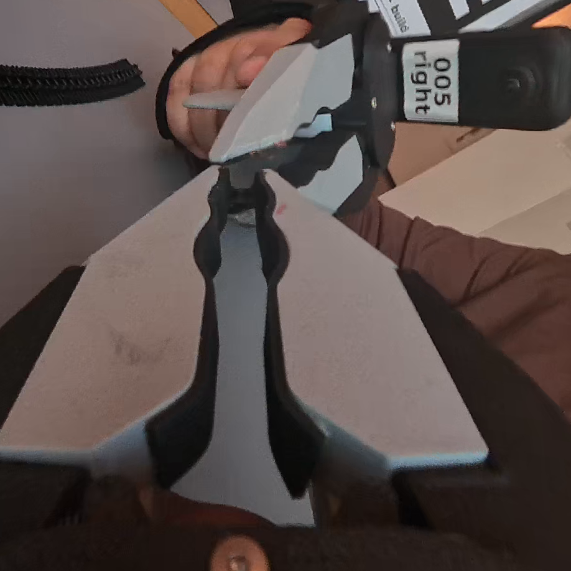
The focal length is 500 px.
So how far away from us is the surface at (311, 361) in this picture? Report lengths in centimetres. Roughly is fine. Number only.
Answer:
8
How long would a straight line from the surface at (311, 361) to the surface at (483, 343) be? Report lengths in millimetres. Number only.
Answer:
28
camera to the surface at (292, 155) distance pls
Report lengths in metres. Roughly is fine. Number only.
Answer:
0.19
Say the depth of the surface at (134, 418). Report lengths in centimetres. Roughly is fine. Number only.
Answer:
7
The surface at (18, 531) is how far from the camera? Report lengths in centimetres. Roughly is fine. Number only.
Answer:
6
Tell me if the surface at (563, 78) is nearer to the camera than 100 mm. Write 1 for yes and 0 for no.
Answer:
0
